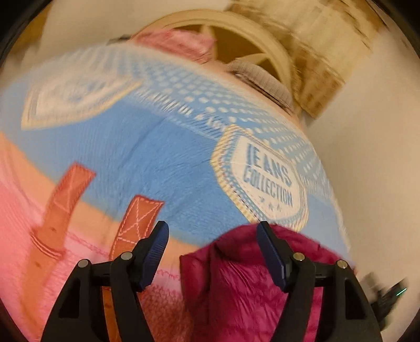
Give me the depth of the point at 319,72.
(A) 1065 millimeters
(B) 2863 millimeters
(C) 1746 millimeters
(A)
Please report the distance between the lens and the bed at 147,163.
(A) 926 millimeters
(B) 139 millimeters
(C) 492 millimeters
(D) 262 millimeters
(D)
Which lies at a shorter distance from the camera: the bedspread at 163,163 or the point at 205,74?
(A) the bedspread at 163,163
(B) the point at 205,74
(A)
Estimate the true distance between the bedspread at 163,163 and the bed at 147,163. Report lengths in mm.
29 millimeters
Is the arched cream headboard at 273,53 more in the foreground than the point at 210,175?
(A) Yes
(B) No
(B)
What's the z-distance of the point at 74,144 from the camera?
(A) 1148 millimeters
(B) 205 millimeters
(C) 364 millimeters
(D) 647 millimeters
(B)
